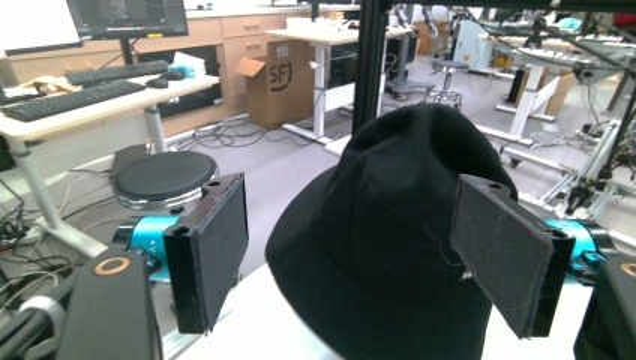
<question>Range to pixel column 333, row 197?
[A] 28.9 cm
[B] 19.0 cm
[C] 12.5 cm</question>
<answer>[A] 28.9 cm</answer>
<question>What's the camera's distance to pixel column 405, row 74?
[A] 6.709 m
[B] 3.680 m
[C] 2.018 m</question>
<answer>[B] 3.680 m</answer>
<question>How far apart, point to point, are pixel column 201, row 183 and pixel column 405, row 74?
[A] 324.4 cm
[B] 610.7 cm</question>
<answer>[A] 324.4 cm</answer>
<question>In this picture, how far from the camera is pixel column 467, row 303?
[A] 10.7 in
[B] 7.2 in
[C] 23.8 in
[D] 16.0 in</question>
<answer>[A] 10.7 in</answer>
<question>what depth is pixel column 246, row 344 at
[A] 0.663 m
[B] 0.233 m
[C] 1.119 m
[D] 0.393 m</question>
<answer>[D] 0.393 m</answer>
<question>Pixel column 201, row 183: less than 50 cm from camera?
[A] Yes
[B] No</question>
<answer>[B] No</answer>
